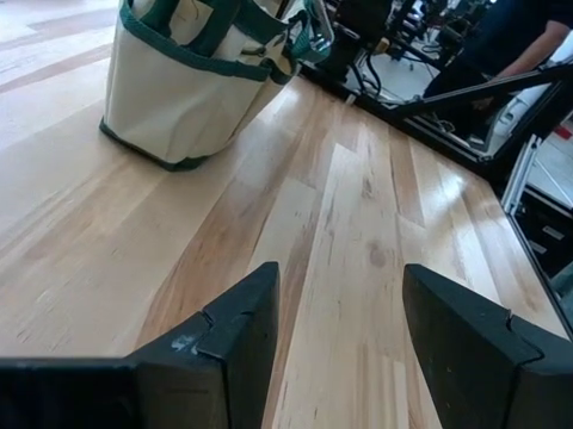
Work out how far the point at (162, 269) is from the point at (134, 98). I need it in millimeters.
128
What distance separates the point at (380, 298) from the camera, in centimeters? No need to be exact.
32
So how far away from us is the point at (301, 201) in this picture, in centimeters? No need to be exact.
38
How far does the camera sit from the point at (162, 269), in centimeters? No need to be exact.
25
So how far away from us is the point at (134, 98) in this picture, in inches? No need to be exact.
11
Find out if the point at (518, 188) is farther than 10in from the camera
yes
